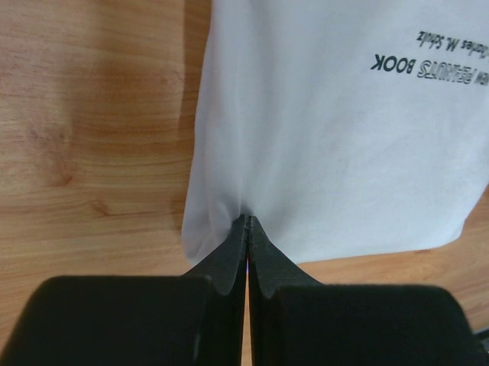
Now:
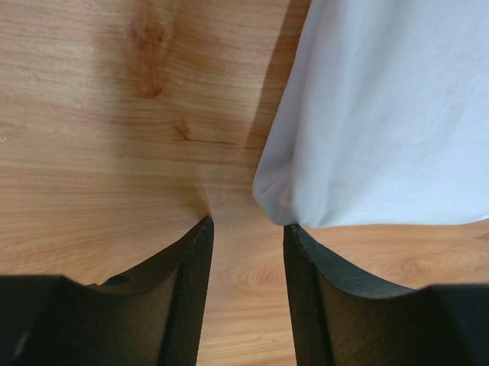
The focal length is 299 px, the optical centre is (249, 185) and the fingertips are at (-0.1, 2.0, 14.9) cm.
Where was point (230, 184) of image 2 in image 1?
[159, 247]
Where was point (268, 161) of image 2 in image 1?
[190, 222]
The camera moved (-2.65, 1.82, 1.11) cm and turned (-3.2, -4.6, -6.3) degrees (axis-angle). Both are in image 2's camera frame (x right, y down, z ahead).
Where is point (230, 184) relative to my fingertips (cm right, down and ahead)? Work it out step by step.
Match in image 1: (159, 247)
Lens distortion: small
Without the rotation = (159, 247) rotated by (3.2, 4.6, 6.3) degrees = (180, 220)
Disparity in x = 180 − 230 = -50 px
Pixels from centre = 180 − 249 = -69 px
Depth = (focal length × move right − pixels from centre × move ahead) ÷ disparity = (299 × (-2.65) − (-69) × 1.11) ÷ (-50) = (-792.35 − (-76.59)) ÷ (-50) = -715.76 ÷ (-50) = 14.3 cm
Right of the camera = (x − centre x) × depth ÷ focal length = (230 − 249) × 14.3 ÷ 299 = -0.9 cm
Down from the camera = (y − centre y) × depth ÷ focal length = (184 − 185) × 14.3 ÷ 299 = 0.0 cm
From the fingertips = (right, down, depth) − fingertips = (-0.9, 0.0, 14.3) − (-0.1, 2.0, 14.9) = (-0.8, -2.0, -0.6) cm
Is that point where the fingertips would close? maybe
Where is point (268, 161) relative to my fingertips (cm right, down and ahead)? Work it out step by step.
Match in image 1: (190, 222)
Lens distortion: small
Without the rotation = (190, 222) rotated by (3.2, 4.6, 6.3) degrees = (212, 200)
Disparity in x = 212 − 268 = -56 px
Pixels from centre = 212 − 249 = -37 px
Depth = (focal length × move right − pixels from centre × move ahead) ÷ disparity = (299 × (-2.65) − (-37) × 1.11) ÷ (-56) = (-792.35 − (-41.07)) ÷ (-56) = -751.28 ÷ (-56) = 13.4 cm
Right of the camera = (x − centre x) × depth ÷ focal length = (268 − 249) × 13.4 ÷ 299 = 0.9 cm
Down from the camera = (y − centre y) × depth ÷ focal length = (161 − 185) × 13.4 ÷ 299 = -1.1 cm
From the fingertips = (right, down, depth) − fingertips = (0.9, -1.1, 13.4) − (-0.1, 2.0, 14.9) = (1.0, -3.1, -1.5) cm
Is that point where the fingertips would close? no
